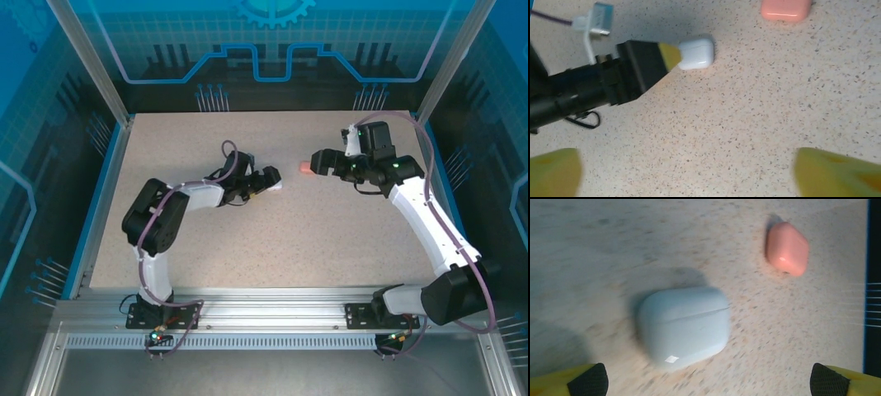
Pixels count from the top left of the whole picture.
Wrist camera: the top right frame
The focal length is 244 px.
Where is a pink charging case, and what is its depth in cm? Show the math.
Pixel: (786, 3)
Edge pixels: (762, 1), (810, 6)
Apparent size = √((810 − 762)² + (6 − 1)²) = 48 px
Physical size ≈ 5.8 cm
Depth = focal length × physical size / apparent size = 244 × 5.8 / 48 = 29.5 cm
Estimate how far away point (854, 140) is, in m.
0.259
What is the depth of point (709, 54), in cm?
35.2
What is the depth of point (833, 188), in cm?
6.8
